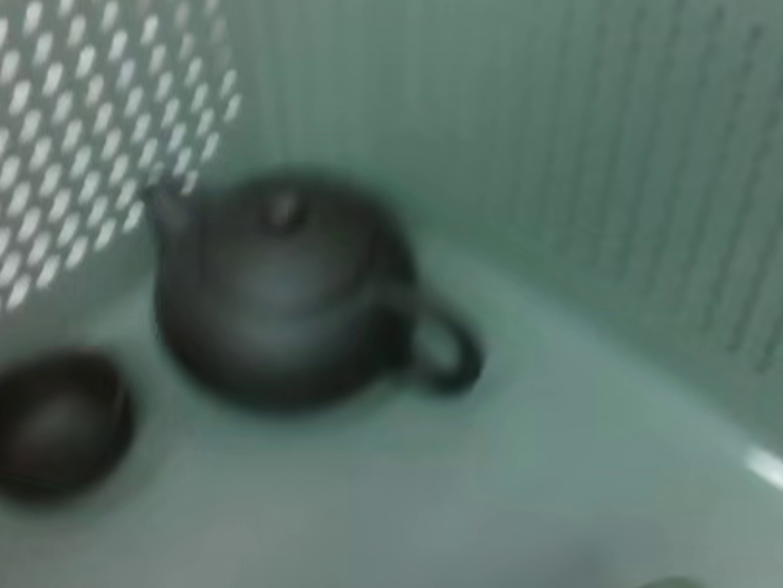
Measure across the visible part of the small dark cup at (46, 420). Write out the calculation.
Actual size ≈ 4.2 cm
Edges: (18, 364), (82, 491)
Apparent size = √((82 - 18)² + (491 - 364)²) = 142 px
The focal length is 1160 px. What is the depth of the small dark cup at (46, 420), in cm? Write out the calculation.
Depth = focal length · actual size / apparent size = 1160 · 4.2 / 142 = 34.3 cm
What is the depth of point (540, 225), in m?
0.37
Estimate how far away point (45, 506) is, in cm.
34.4
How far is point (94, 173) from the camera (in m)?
0.35
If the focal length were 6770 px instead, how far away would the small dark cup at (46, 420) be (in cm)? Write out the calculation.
Depth = focal length · actual size / apparent size = 6770 · 4.2 / 142 = 200.2 cm
